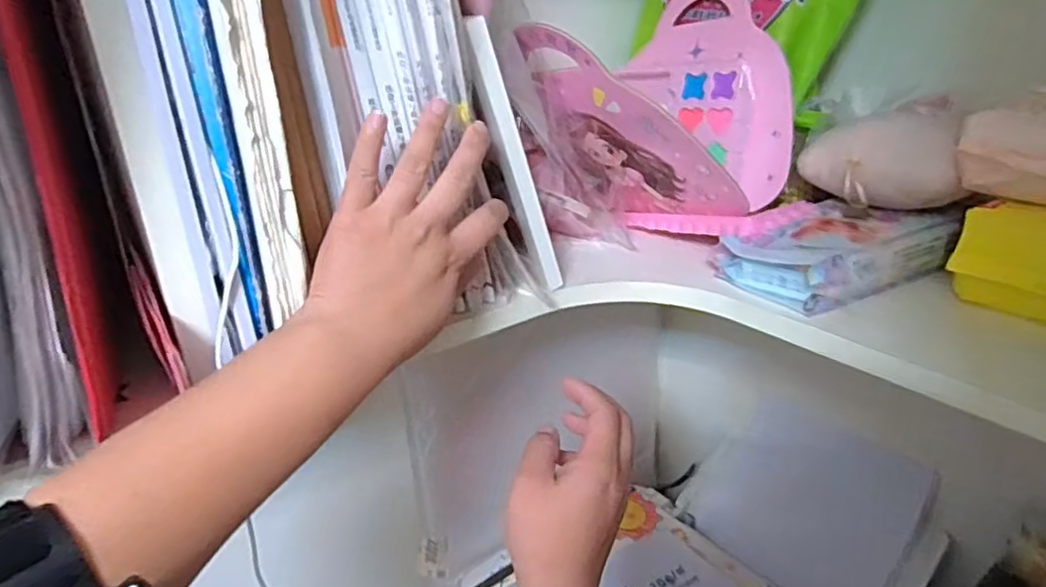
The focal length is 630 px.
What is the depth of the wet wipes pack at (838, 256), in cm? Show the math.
Edges: (733, 286), (962, 206)
Actual size ≈ 18.3 cm
Size in pixels = √((962 − 733)² + (286 − 206)²) = 243 px
Depth = focal length × actual size / size in pixels = 630 × 18.3 / 243 = 47.4 cm
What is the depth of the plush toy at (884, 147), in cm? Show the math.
Edges: (796, 166), (957, 145)
Actual size ≈ 12.1 cm
Size in pixels = √((957 − 796)² + (166 − 145)²) = 162 px
Depth = focal length × actual size / size in pixels = 630 × 12.1 / 162 = 47.1 cm
